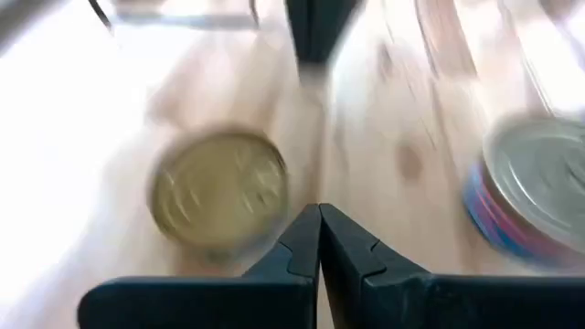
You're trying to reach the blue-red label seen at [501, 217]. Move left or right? right
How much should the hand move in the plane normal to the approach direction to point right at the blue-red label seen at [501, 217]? right: 4.1 in, down: 1.0 in
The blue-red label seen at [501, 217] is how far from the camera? approx. 6.3 in
